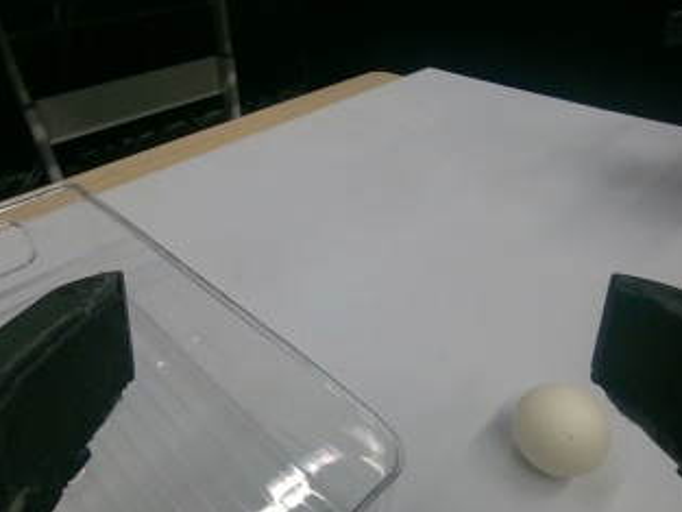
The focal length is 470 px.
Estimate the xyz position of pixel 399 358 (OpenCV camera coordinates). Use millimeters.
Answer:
(34, 60, 281)

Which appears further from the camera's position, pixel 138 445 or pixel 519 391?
pixel 519 391

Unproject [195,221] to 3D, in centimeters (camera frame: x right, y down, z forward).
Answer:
(-12.3, -2.9, 39.3)

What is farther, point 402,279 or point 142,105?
point 142,105

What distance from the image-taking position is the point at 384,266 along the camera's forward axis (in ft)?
1.140

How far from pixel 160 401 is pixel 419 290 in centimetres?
17.8

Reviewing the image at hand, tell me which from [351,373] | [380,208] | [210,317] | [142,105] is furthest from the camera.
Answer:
[142,105]

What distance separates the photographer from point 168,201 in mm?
417

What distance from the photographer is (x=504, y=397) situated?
0.260 metres

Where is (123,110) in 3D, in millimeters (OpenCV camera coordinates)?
(-808, -541, 1713)

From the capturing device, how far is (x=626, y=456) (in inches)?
9.17

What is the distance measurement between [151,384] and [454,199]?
0.289 metres

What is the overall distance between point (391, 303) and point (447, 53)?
2.209ft

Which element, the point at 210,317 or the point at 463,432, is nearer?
the point at 210,317

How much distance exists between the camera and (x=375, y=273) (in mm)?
341

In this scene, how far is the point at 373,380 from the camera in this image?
26.7 centimetres

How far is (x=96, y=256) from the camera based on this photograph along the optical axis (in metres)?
0.350

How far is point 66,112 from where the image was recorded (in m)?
1.574

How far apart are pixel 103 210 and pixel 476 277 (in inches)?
9.64

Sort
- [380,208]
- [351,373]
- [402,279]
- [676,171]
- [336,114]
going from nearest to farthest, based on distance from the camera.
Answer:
1. [351,373]
2. [402,279]
3. [380,208]
4. [676,171]
5. [336,114]

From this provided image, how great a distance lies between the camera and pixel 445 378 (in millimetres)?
270

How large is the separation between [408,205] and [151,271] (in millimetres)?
217

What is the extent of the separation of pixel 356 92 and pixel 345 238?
0.372 metres
